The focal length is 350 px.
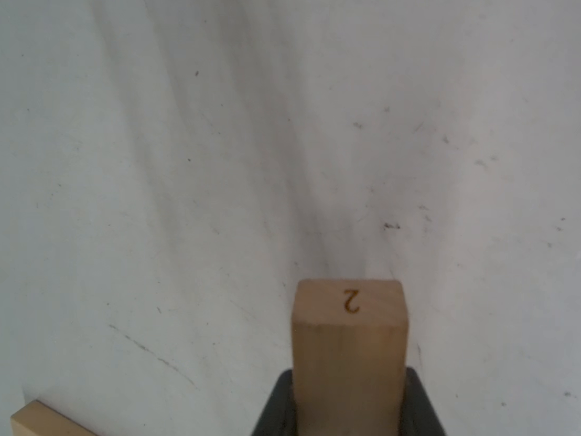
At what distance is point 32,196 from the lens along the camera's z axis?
0.211 meters

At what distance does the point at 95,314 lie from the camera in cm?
21.5

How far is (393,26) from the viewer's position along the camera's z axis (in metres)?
0.098

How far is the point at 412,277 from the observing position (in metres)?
0.118

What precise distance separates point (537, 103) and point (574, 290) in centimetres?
5.3

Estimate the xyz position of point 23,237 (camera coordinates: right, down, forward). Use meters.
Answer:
(-0.146, 0.009, 0.226)

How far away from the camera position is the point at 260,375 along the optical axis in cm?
16.8

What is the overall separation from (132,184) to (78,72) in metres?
0.050

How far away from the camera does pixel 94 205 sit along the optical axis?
0.189 metres

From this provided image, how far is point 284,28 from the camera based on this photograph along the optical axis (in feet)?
0.376

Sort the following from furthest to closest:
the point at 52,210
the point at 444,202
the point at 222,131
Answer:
1. the point at 52,210
2. the point at 222,131
3. the point at 444,202

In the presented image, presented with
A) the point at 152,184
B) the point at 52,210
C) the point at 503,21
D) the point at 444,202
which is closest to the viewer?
the point at 503,21

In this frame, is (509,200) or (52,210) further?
(52,210)

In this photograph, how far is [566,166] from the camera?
0.085 meters

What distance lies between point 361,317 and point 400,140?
5.7 centimetres

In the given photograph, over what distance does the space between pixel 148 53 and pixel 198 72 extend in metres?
0.025

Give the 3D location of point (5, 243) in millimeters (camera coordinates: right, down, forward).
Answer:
(-162, 12, 237)

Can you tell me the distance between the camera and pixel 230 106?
13.4 centimetres

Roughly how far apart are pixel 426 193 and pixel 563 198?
0.127 ft

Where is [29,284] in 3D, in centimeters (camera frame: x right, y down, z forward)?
(-14.8, 3.4, 23.8)

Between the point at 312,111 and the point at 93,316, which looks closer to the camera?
the point at 312,111

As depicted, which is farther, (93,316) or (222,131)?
(93,316)
